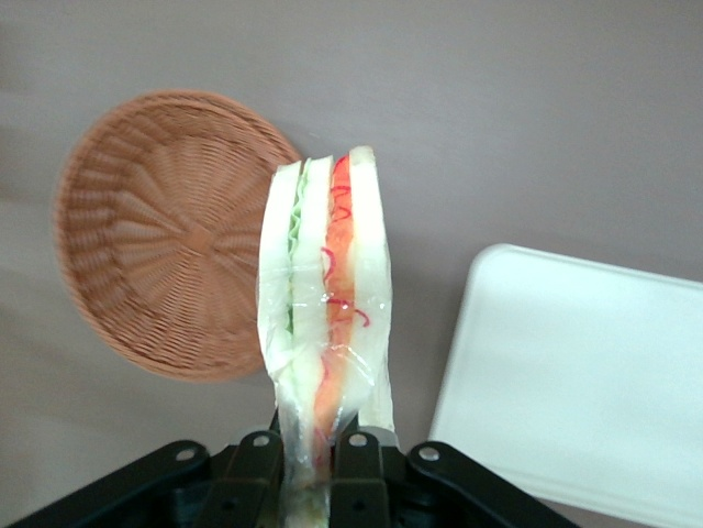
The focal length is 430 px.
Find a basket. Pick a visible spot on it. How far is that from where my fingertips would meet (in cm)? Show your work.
Where the fingertips would meet: pixel (322, 406), depth: about 16.3 cm
Basket: pixel (165, 237), depth: about 47.0 cm
Forward = object depth - fingertip depth = 47.0 - 16.3 = 30.7 cm
Right of the fingertips: about -19.7 cm
Down from the fingertips: about -8.9 cm
Distance = sqrt(forward^2 + right^2 + down^2) = sqrt(30.7^2 + (-19.7)^2 + (-8.9)^2) = 37.5 cm
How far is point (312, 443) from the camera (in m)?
0.126
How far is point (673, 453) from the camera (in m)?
0.452
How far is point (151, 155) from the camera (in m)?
0.457
